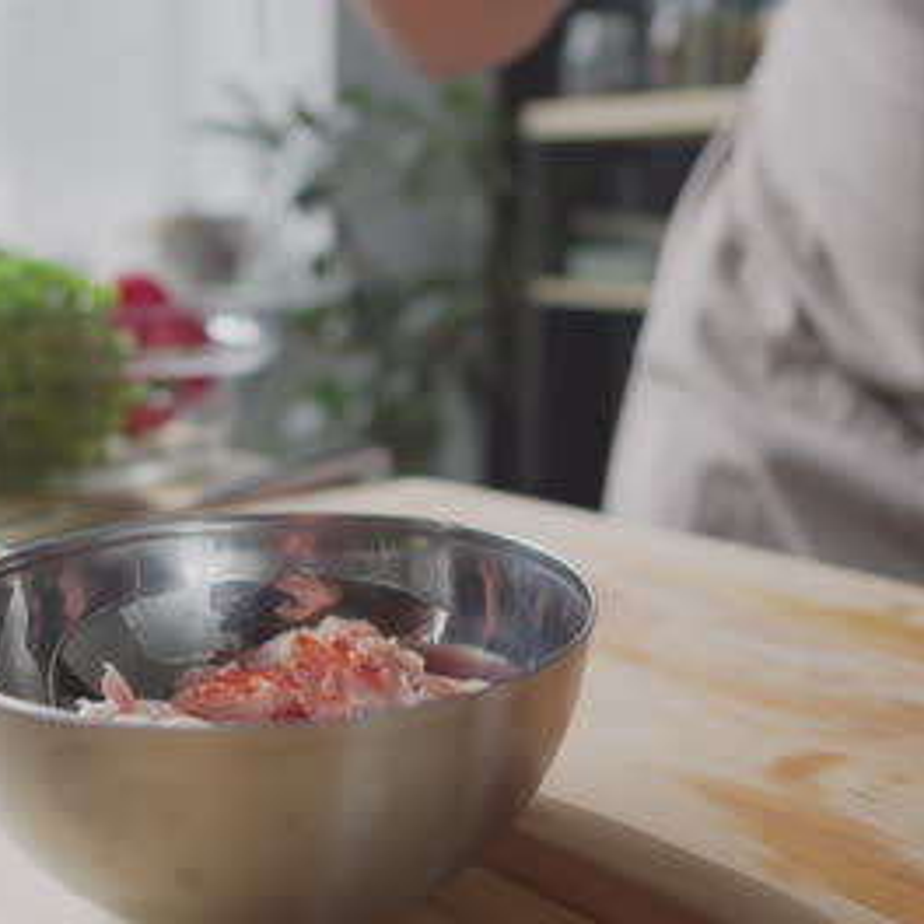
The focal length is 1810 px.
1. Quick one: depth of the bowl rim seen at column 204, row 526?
about 0.61m
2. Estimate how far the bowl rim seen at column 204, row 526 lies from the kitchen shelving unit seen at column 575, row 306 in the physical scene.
about 1.93m
